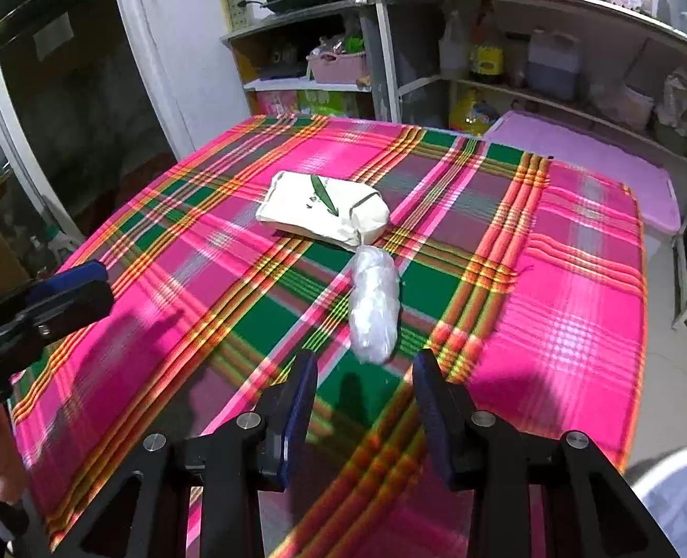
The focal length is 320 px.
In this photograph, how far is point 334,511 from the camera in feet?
0.396

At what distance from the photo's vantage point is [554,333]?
6.13 inches

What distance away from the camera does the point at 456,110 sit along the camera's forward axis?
1.014 m

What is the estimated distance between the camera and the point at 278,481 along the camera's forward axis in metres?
0.066

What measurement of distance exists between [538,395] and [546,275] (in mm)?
85

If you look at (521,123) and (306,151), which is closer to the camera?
(306,151)

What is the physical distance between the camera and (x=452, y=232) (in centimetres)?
22.5

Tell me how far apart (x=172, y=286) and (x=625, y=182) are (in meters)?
0.860

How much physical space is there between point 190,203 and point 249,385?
253mm

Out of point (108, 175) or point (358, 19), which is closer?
point (358, 19)

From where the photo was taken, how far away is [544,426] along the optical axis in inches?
4.88

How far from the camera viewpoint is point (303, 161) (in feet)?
1.122

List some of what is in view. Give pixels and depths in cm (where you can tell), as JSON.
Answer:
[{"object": "crumpled clear plastic wrapper", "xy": [373, 310]}, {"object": "flat white tissue pack", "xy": [323, 211], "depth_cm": 23.1}, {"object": "plaid-covered worktop", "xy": [119, 263], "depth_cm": 29.2}]

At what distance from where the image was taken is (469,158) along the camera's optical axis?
0.289 metres

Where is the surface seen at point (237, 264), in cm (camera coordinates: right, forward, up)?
(-8.5, 24.7, 1.2)

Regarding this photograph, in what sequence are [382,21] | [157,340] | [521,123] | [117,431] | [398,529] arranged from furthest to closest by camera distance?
[521,123] > [382,21] > [157,340] > [117,431] > [398,529]

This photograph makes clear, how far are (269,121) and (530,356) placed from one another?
1.616ft

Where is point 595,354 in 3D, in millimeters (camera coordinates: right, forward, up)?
(144, 138, -44)
